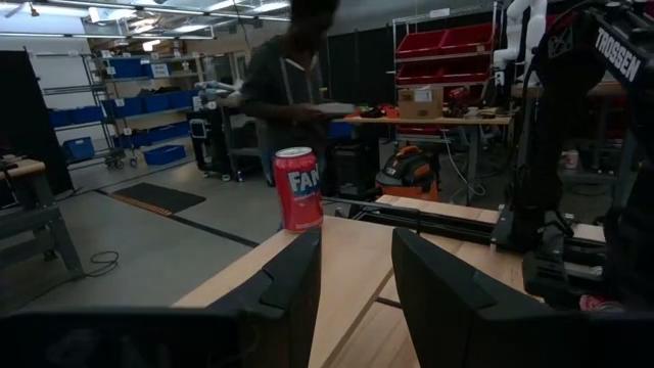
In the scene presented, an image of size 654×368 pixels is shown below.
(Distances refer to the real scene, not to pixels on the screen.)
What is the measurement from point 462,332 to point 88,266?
120.36 inches

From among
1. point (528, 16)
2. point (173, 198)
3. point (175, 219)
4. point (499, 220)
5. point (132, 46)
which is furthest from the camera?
point (132, 46)

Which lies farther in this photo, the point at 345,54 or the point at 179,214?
the point at 345,54

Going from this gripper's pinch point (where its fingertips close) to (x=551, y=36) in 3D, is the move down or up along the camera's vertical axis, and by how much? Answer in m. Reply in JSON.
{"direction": "up", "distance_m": 0.217}

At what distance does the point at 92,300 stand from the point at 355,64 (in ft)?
13.087

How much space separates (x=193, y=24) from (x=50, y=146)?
298.6cm

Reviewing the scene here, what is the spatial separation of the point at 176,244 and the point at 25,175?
1.073 meters

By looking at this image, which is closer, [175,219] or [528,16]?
[528,16]

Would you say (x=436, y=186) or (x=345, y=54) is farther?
(x=345, y=54)

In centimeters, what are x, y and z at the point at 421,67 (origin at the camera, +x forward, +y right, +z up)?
(415.0, 116.0, 149.8)

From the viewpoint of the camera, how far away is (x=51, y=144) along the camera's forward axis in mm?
3555

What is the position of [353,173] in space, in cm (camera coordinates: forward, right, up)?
(316.4, 22.6, 13.1)

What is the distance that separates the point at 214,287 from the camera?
39.0cm

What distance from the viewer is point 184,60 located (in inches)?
213.58

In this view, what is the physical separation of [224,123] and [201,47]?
7.911 feet

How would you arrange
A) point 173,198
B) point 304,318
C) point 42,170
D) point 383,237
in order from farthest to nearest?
1. point 173,198
2. point 42,170
3. point 383,237
4. point 304,318

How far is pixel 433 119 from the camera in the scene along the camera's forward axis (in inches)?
108.12

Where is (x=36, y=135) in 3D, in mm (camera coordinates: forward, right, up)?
(3425, -3067, 539)

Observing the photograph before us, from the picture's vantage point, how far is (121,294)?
2084 mm

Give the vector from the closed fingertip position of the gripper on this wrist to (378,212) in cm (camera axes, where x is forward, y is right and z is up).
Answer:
(76.7, 12.0, -4.7)

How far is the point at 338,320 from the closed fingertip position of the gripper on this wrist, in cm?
24.3

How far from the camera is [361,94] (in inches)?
181.36

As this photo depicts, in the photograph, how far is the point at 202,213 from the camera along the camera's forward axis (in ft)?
10.578

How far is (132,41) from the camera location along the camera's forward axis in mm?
5222

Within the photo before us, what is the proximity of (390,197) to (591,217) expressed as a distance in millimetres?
2258

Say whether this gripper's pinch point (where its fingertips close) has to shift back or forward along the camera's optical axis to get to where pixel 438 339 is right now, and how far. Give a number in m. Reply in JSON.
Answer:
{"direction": "back", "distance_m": 0.036}

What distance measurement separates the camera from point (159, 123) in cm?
537.9
